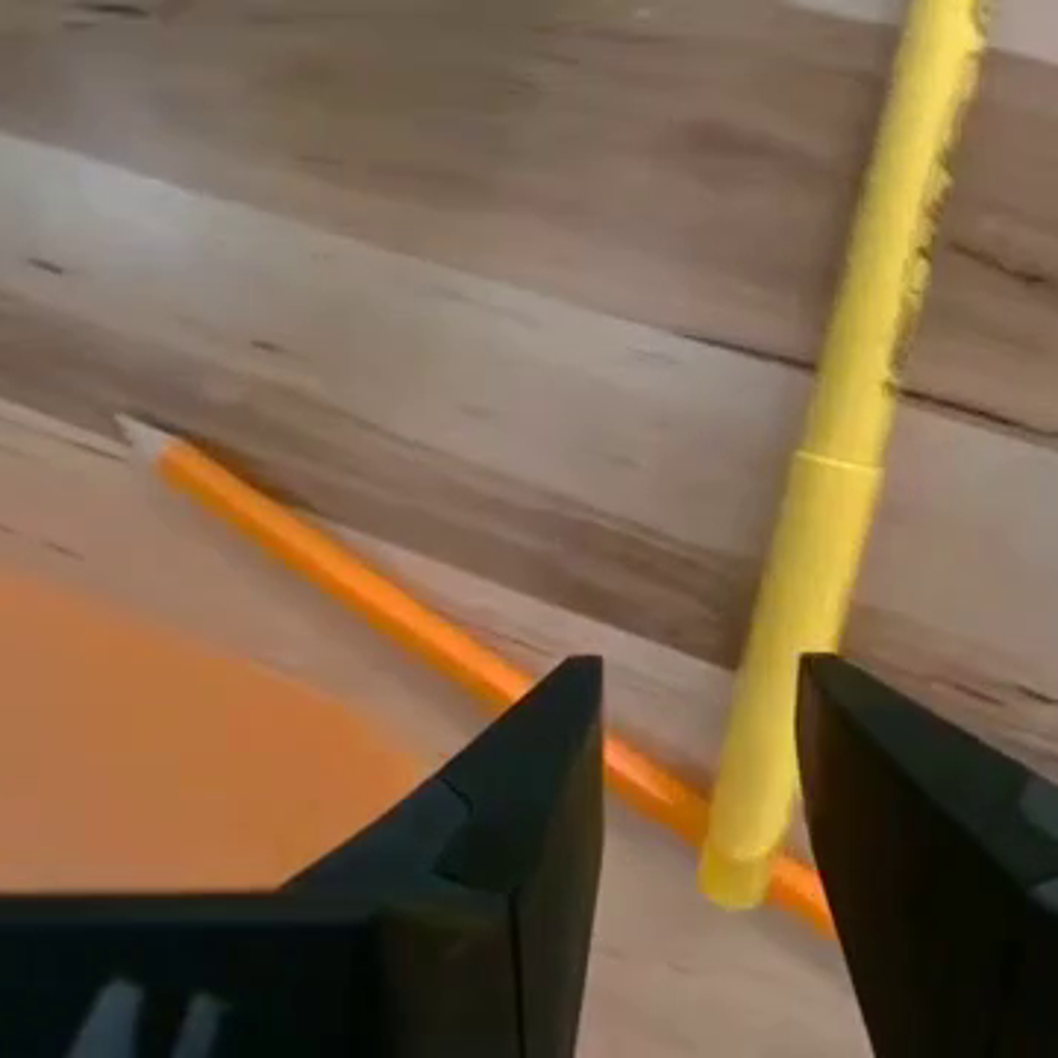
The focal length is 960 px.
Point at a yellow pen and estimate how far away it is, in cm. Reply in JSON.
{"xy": [856, 442], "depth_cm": 12.4}
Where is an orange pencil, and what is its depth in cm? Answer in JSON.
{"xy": [415, 621], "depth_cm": 14.8}
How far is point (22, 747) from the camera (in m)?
0.18
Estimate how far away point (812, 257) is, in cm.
12.7
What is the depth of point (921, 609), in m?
0.13
